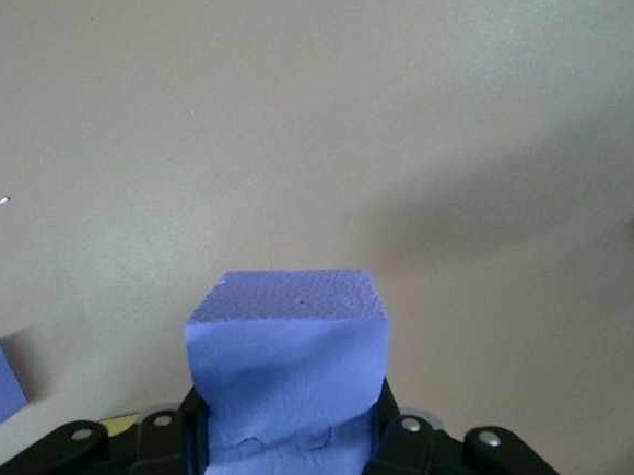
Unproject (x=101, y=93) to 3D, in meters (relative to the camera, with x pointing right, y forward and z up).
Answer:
(-0.160, 0.314, 0.107)

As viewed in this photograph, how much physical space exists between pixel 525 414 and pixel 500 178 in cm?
18.9

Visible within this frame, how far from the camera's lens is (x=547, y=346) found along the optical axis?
1.059 feet

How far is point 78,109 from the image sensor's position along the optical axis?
318 millimetres

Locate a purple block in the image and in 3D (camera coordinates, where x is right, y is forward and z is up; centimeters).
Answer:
[288,381], at (-0.9, 12.4, -4.2)

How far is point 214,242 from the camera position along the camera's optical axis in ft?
1.075

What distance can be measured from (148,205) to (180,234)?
1.30 inches

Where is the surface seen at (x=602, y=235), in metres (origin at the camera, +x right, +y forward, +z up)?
(0.210, 0.306, 0.002)

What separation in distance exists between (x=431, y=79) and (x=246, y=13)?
138mm

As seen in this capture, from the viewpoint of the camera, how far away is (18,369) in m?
0.359

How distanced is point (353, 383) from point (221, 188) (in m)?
0.227

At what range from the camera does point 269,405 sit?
0.127 m

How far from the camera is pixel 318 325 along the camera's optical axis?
120 mm

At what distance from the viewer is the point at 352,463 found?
0.425ft

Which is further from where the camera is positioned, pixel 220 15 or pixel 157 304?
pixel 157 304

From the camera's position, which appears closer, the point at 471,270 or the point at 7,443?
the point at 471,270

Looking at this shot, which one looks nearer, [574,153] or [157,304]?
[574,153]

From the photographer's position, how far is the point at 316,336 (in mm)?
121
